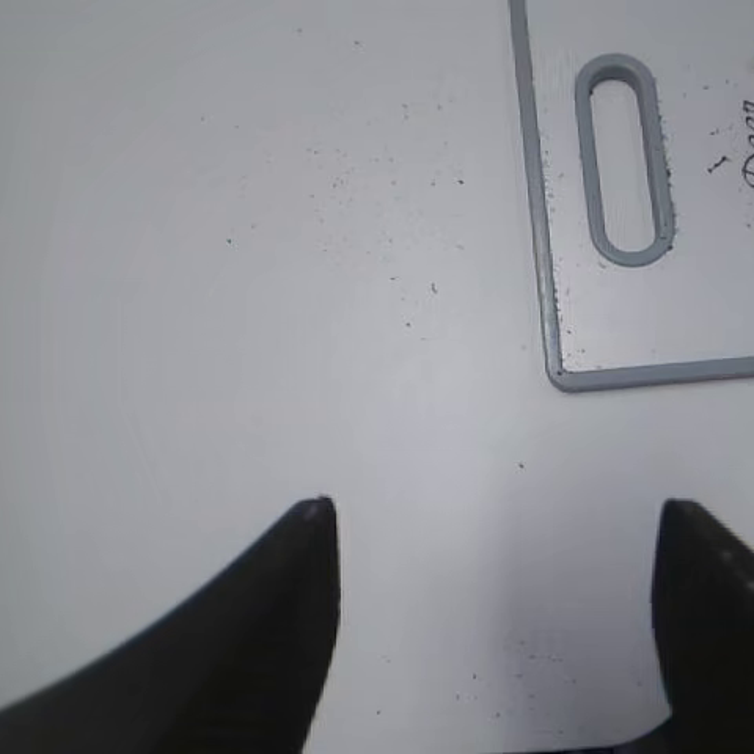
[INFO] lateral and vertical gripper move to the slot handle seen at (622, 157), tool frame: 65 millimetres right / 30 millimetres up
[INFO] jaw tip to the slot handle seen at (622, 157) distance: 299 millimetres
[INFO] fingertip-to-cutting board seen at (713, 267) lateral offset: 105 millimetres right
